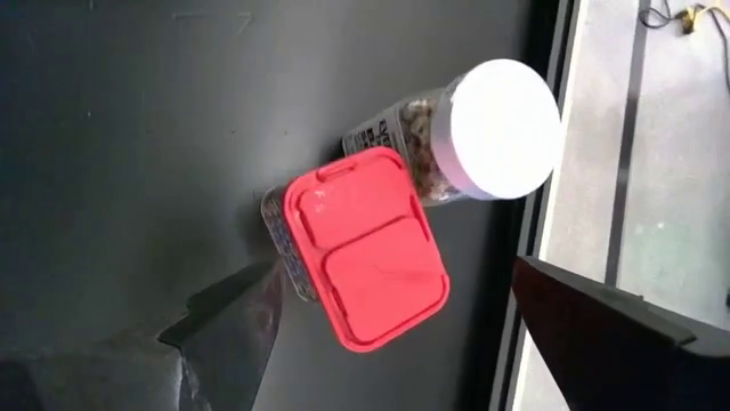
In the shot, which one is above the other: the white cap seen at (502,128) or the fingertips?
the white cap seen at (502,128)
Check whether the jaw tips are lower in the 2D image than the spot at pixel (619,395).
no
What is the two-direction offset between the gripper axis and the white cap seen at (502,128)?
3.0 cm right and 3.8 cm up
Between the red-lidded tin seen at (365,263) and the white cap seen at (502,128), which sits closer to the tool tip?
the red-lidded tin
